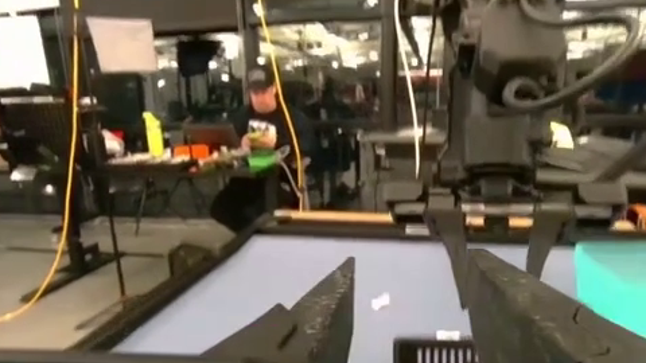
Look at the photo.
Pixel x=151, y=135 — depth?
about 2.3 m

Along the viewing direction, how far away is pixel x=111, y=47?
about 2.7 m

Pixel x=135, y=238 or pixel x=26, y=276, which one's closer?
pixel x=26, y=276

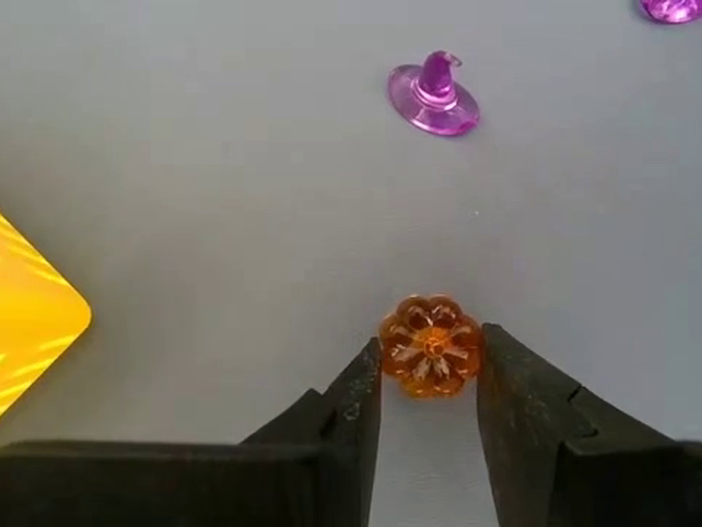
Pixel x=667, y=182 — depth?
about 0.1 m

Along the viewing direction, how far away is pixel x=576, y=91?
about 0.1 m

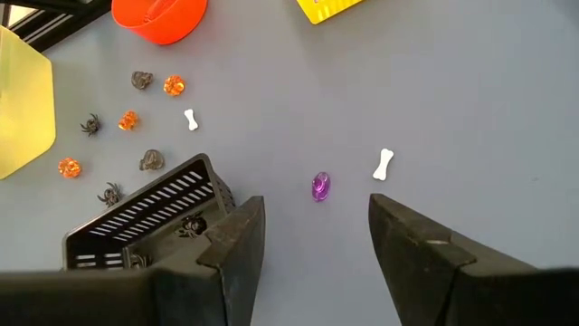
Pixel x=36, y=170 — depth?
about 0.4 m

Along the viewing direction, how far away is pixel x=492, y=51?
about 0.2 m

